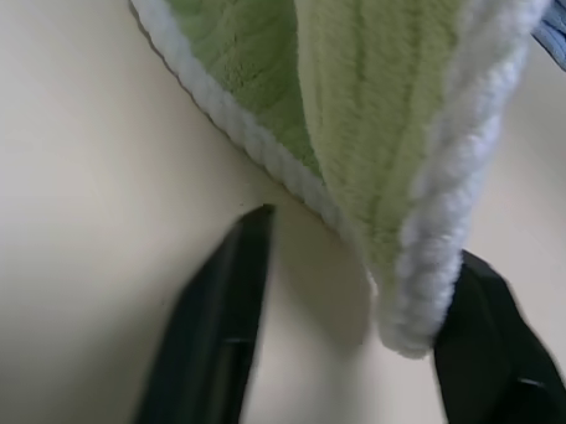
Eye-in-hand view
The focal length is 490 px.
(1) Compute the depth of pixel x=65, y=30 in camera coordinates.
Solution: That's 166mm.
(2) What's the z-distance of pixel x=550, y=315 from the camera?
Solution: Roughly 207mm.
(3) Estimate the camera's range to pixel x=122, y=113.
Solution: 160mm.
